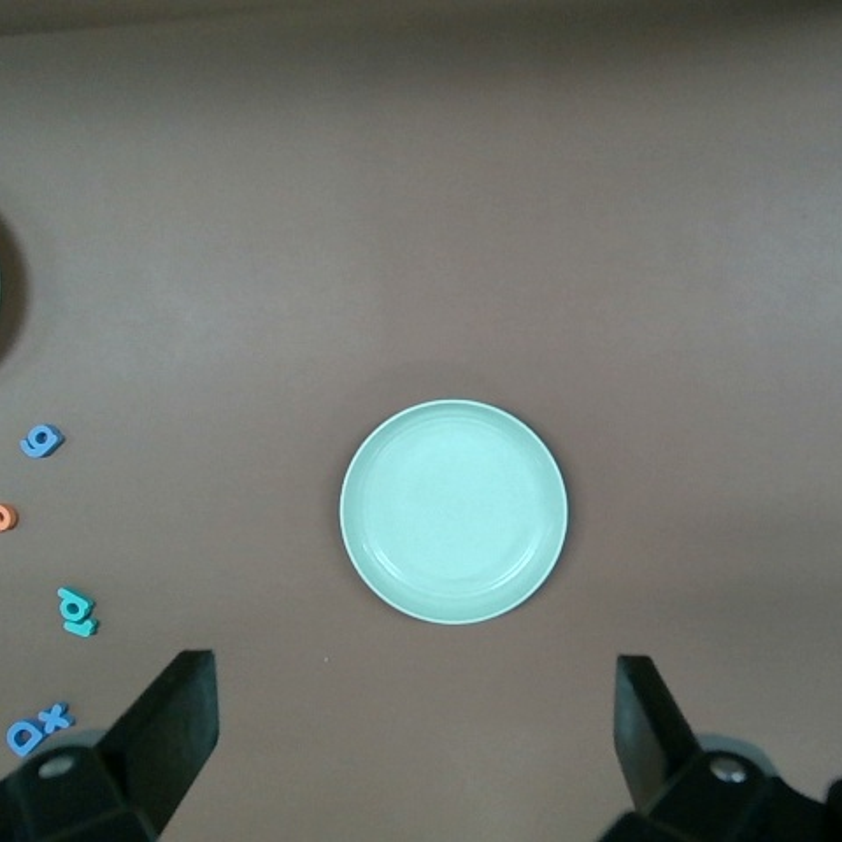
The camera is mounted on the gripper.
- the green plate at (451, 511) forward offset from the gripper tips along the gripper's axis: 44 cm
